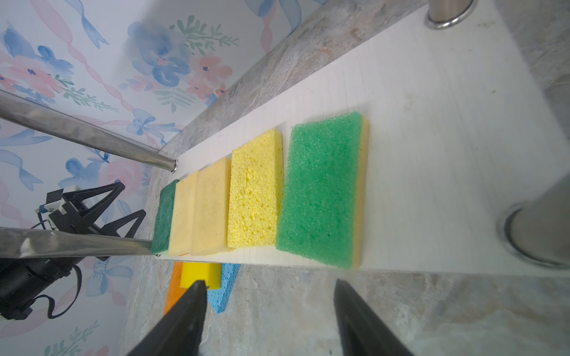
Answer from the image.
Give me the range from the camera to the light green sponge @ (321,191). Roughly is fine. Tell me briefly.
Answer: I'd say 17 centimetres.
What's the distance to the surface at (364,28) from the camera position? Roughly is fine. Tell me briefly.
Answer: I'd estimate 28 centimetres.
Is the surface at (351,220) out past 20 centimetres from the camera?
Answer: Nope
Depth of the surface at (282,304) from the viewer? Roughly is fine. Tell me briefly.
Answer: Somewhere near 26 centimetres.
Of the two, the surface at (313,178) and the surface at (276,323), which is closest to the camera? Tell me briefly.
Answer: The surface at (313,178) sits closer.
